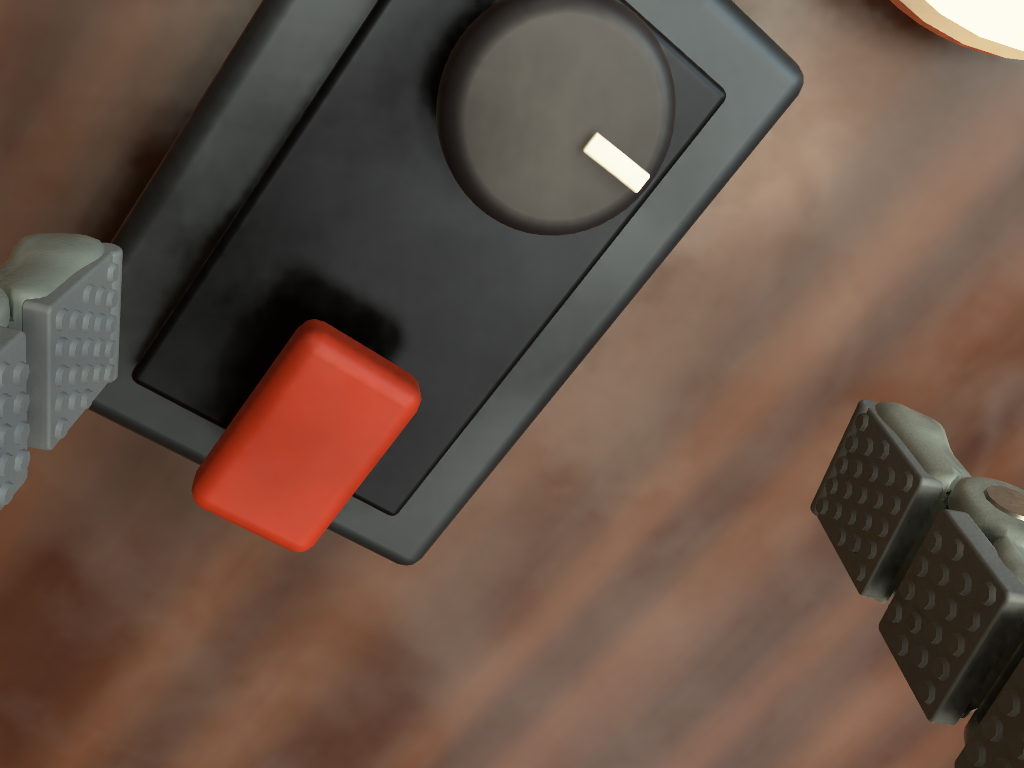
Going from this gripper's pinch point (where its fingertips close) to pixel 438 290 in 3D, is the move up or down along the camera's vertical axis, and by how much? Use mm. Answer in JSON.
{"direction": "up", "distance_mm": 20}

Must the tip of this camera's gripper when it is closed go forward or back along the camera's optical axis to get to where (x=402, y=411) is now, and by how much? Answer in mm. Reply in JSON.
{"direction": "forward", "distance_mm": 32}

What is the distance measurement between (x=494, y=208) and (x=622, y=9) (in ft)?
0.13

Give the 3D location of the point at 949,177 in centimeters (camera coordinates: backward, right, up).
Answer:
(-24.5, 11.5, 5.4)

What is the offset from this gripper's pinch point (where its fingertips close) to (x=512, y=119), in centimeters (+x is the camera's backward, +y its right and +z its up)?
(-0.7, 0.3, 4.5)

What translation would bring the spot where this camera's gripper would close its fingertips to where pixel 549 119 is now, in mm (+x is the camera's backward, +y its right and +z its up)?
(-8, 9, 45)

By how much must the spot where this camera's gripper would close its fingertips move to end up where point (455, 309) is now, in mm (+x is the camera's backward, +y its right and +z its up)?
(-49, -9, 16)

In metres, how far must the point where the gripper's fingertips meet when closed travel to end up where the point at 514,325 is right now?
0.06

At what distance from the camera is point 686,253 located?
0.24 m

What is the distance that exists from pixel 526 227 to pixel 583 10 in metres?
0.04

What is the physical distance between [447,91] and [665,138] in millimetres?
39

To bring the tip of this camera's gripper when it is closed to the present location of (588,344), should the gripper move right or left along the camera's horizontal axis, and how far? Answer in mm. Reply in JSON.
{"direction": "right", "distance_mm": 21}

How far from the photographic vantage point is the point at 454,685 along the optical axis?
291 millimetres

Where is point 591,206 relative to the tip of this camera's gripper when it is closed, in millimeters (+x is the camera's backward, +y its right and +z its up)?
(-16, 17, 32)

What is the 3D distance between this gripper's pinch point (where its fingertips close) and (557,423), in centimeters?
10.8

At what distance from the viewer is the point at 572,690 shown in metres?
0.30

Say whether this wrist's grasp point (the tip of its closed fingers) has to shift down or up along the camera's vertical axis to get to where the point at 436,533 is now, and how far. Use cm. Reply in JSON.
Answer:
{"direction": "down", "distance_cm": 3.7}

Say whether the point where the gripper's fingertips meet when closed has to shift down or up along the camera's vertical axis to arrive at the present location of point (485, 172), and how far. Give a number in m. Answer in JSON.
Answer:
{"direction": "up", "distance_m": 0.036}

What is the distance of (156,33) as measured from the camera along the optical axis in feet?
0.65

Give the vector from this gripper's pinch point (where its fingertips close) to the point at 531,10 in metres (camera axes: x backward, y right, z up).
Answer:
(0.000, 0.006, 0.060)
